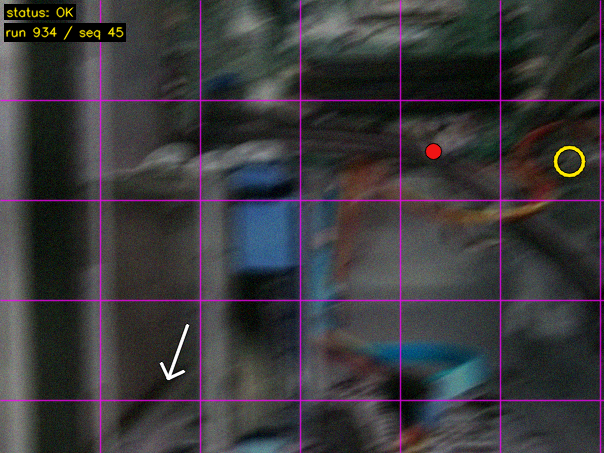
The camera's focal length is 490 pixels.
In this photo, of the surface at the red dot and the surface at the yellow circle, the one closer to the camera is the surface at the red dot.
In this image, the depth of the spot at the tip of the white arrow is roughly twelve inches.
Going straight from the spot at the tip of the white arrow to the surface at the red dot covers eight inches.
